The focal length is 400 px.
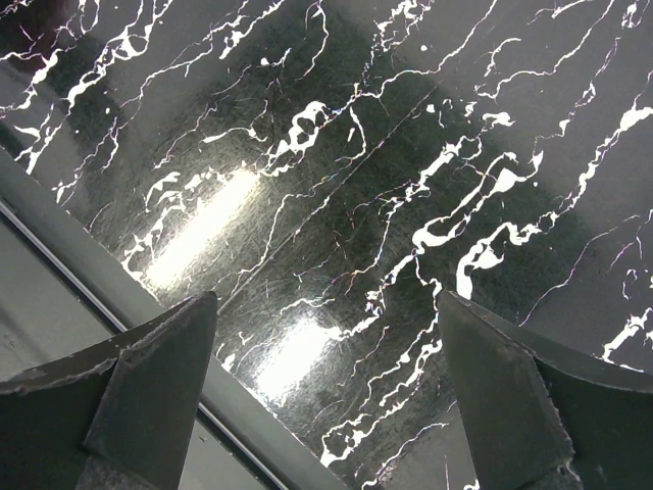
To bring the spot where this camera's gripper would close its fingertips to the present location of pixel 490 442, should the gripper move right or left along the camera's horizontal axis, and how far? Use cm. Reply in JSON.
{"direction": "right", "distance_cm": 4.3}

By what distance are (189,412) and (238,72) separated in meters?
0.276

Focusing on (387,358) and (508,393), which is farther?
(387,358)

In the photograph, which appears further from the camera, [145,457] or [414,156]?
[414,156]

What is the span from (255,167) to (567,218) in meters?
0.244

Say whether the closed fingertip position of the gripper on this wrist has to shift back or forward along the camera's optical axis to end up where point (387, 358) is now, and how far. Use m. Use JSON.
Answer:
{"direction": "forward", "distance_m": 0.155}

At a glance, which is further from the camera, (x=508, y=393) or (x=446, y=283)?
(x=446, y=283)

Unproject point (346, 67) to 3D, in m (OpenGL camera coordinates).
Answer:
(0.012, 0.143, -0.314)

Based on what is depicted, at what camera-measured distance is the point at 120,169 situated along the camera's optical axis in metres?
0.319

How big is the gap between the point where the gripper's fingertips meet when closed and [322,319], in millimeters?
162

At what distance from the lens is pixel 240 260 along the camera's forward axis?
12.29 inches

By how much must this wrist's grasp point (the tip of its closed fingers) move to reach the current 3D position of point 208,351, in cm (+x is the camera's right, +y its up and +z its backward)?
(-4.1, -1.7, 0.9)

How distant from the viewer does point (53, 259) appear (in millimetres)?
319

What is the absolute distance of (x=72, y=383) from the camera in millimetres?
69

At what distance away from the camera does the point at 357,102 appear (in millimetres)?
312

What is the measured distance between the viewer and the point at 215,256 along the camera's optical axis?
12.33 inches

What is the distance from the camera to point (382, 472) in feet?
0.991

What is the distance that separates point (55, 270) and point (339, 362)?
23.9cm

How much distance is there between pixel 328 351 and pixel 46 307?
0.228 m

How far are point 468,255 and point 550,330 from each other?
8.3 centimetres

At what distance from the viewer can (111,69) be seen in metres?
0.322

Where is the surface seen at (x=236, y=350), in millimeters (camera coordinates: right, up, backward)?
(-73, -79, -310)

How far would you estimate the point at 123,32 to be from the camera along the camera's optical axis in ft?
1.059

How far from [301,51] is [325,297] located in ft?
0.641

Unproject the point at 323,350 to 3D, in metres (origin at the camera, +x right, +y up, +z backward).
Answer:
(-0.005, -0.078, -0.307)
